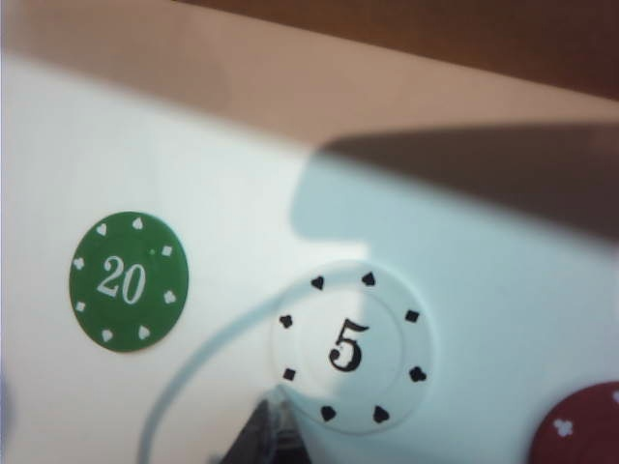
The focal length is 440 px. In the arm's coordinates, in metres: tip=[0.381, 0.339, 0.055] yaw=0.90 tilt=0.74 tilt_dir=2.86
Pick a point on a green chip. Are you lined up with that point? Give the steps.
Green chip: at (130, 275)
Going straight down, the gripper lands at: (293, 390)
Gap right in the picture ≈ -0.048 m
Gap up in the picture ≈ 0.027 m
Picture right, in the arm's axes = (cos(yaw), sin(yaw)) = (cos(0.90), sin(0.90)) = (0.622, 0.783)
Picture up, in the arm's axes = (-sin(yaw), cos(yaw)) = (-0.783, 0.622)
Move = gap right × picture right + gap up × picture up = -0.048 × (0.622, 0.783) + 0.027 × (-0.783, 0.622) = (-0.051, -0.021) m
Target = tip + move = (0.381, 0.339) + (-0.051, -0.021) = (0.330, 0.318) m
Length of the move = √((-0.051)² + (-0.021)²) = 0.055 m
Lined up (within 0.02 m)? 0.055 ≥ 0.02, so no
